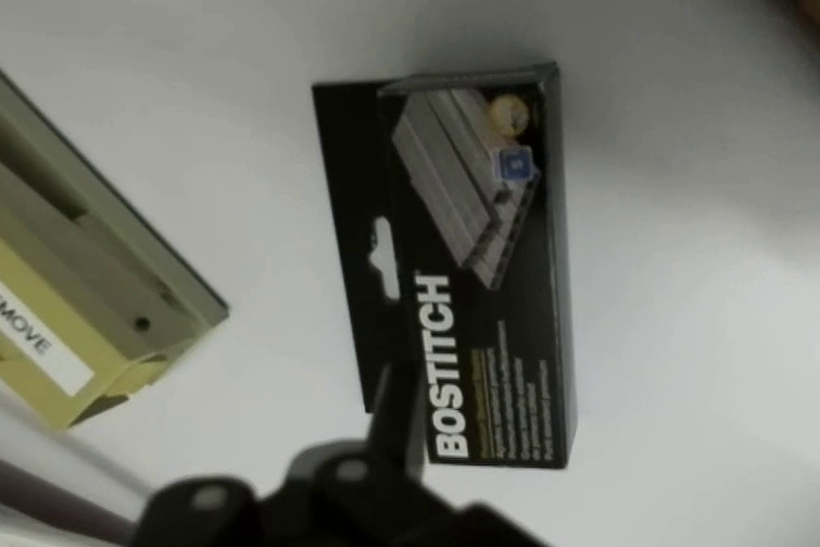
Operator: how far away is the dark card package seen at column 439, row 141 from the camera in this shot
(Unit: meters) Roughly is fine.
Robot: about 0.20 m
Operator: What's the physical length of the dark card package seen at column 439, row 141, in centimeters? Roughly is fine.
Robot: about 11 cm
